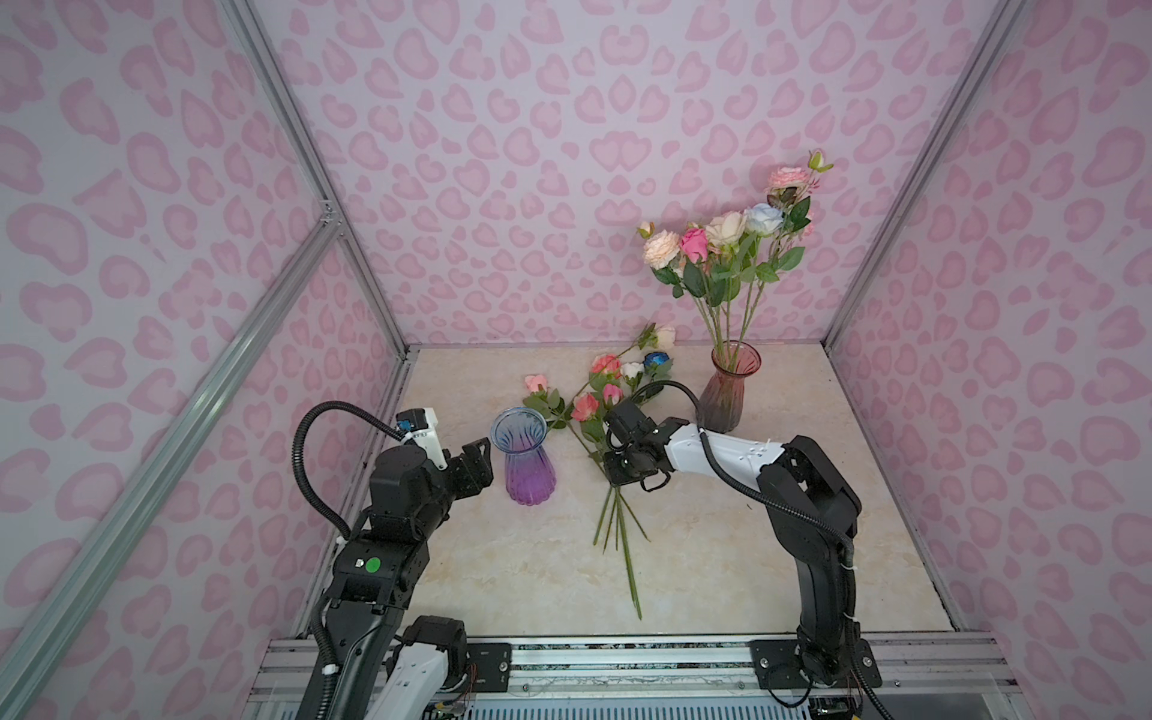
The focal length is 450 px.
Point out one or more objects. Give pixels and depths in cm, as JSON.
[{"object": "red grey glass vase", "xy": [720, 401], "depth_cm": 98.6}, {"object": "dark pink rose stem", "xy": [694, 245], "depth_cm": 77.4}, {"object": "cream white rose stem", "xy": [725, 230], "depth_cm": 79.5}, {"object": "purple blue glass vase", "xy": [519, 432], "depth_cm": 85.0}, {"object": "peach rose stem", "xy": [661, 248], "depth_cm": 78.9}, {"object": "white blue rose stem", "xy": [767, 221], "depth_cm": 79.9}]
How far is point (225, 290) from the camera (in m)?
0.698
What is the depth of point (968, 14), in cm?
72.5
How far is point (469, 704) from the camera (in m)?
0.715
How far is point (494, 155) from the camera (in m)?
0.892
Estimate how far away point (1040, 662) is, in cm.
69.4
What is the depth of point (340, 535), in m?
0.519
